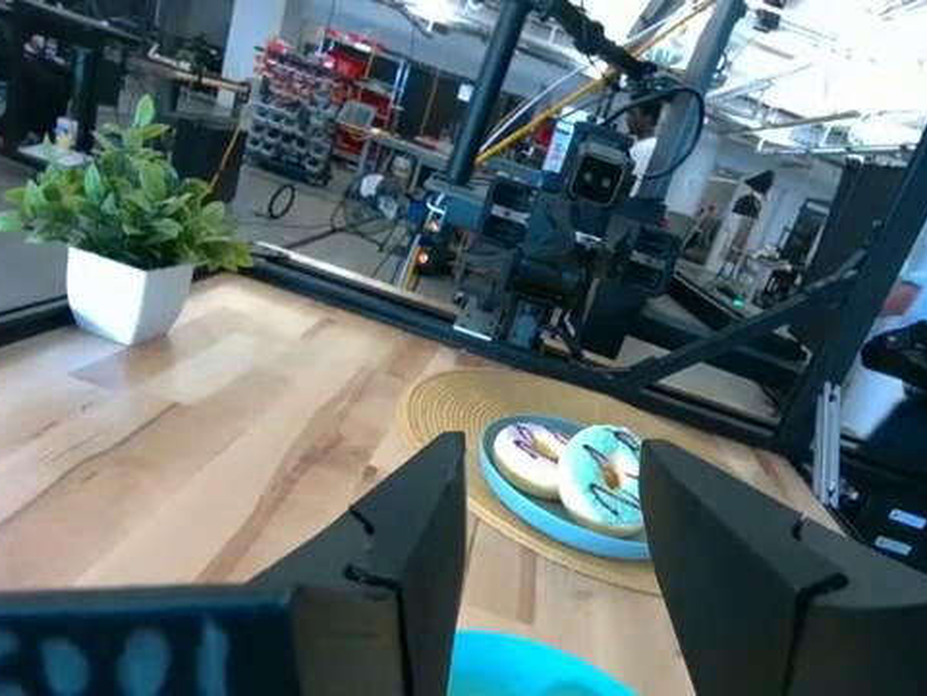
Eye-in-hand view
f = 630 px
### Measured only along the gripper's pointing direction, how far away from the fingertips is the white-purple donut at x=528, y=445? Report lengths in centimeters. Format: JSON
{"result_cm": 29.9}

